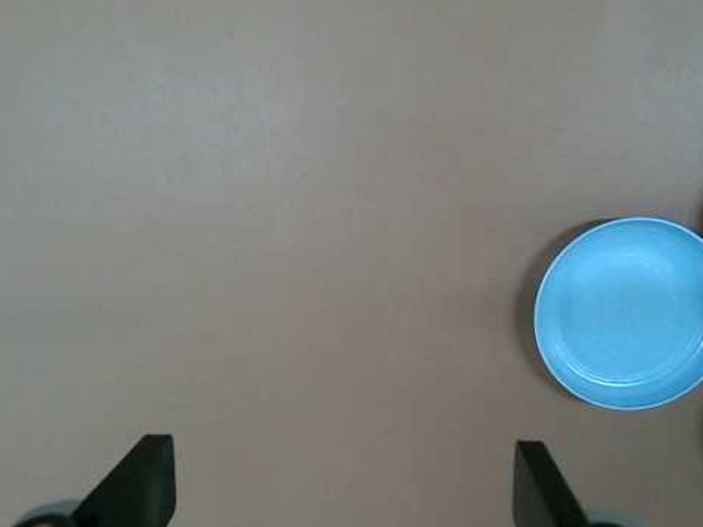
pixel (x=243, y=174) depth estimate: 59 cm
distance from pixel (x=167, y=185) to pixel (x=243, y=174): 8 cm
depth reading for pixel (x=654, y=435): 59 cm
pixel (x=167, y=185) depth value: 60 cm
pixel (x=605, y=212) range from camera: 56 cm
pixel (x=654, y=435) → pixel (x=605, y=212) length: 24 cm
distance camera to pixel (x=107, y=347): 64 cm
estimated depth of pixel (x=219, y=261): 61 cm
